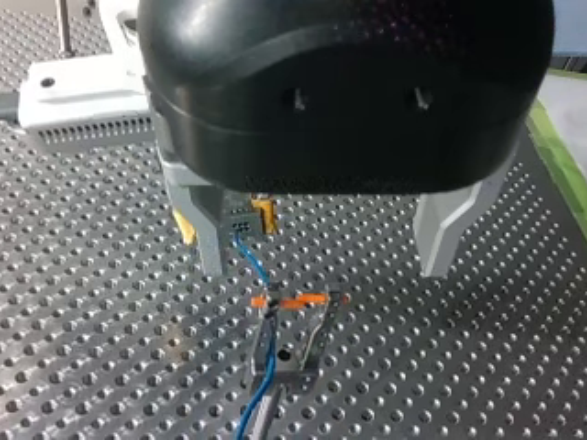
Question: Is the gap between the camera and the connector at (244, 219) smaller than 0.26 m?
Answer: no

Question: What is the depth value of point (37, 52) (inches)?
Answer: approx. 25.0 in

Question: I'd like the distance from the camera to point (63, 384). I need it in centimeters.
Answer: approx. 34.4 cm

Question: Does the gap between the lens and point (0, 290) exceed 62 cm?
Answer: no

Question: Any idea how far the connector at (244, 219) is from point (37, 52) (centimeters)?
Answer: approx. 41.2 cm

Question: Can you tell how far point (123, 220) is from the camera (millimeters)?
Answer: approx. 459 mm

